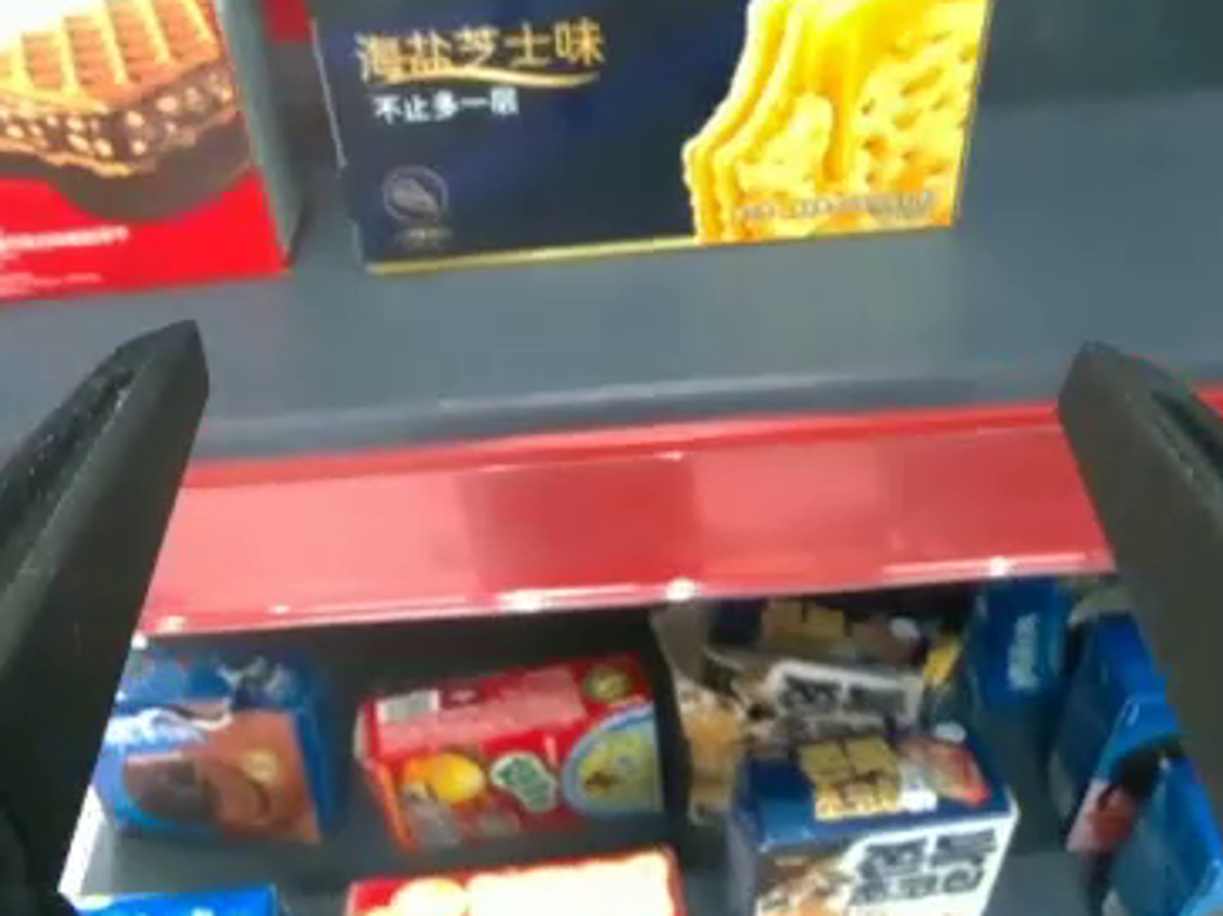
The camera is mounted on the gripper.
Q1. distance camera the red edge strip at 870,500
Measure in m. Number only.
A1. 0.25

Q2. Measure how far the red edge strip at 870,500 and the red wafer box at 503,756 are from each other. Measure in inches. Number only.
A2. 15

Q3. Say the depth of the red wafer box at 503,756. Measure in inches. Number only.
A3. 23

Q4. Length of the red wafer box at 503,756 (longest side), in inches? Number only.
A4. 6

